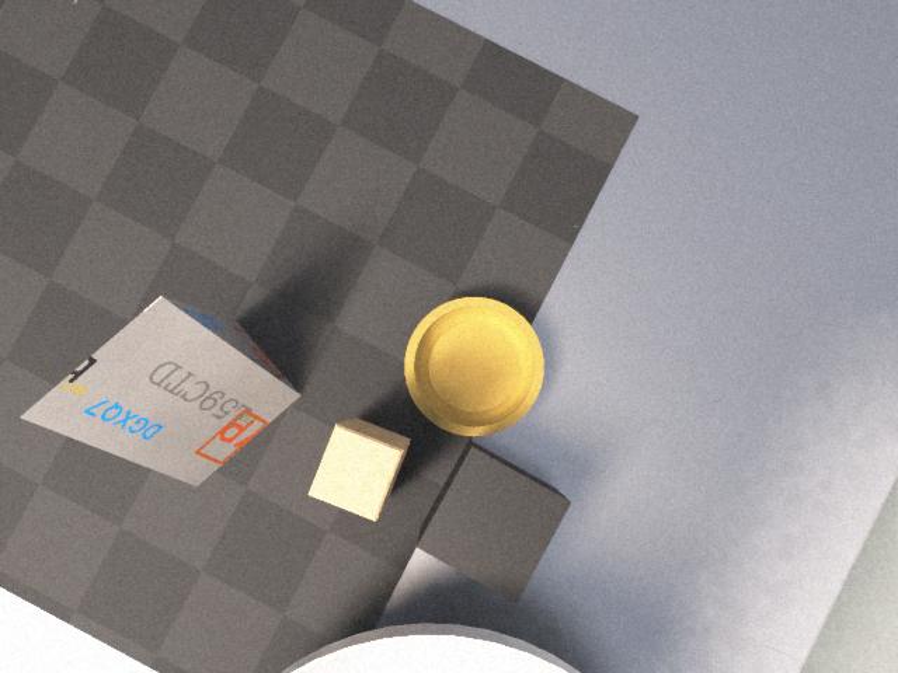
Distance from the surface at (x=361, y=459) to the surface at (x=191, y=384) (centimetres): 6
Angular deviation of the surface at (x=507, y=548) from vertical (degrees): 90
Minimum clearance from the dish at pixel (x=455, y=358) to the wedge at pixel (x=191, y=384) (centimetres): 4
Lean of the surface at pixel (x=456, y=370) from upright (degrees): 90
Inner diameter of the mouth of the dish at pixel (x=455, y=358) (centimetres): 4
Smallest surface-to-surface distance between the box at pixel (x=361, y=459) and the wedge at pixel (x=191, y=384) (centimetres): 2
